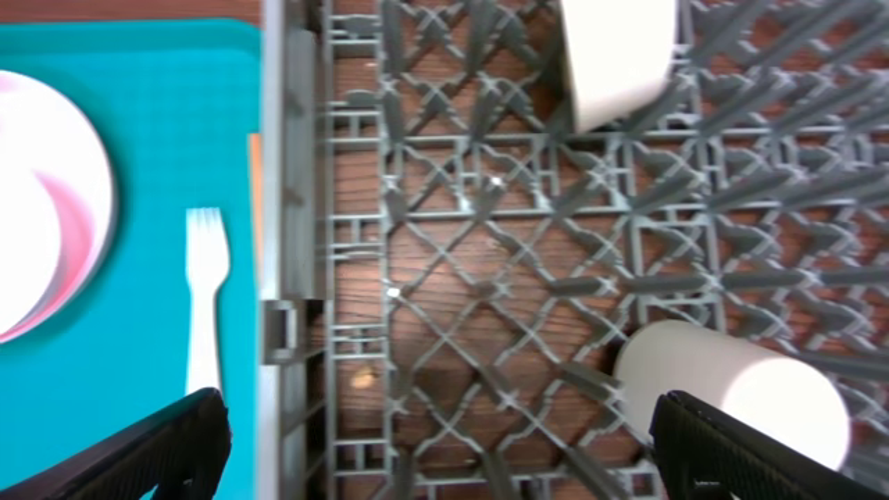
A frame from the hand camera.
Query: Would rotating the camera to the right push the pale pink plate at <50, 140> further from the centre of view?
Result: Yes
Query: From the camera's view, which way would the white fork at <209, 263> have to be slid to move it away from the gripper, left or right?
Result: Left
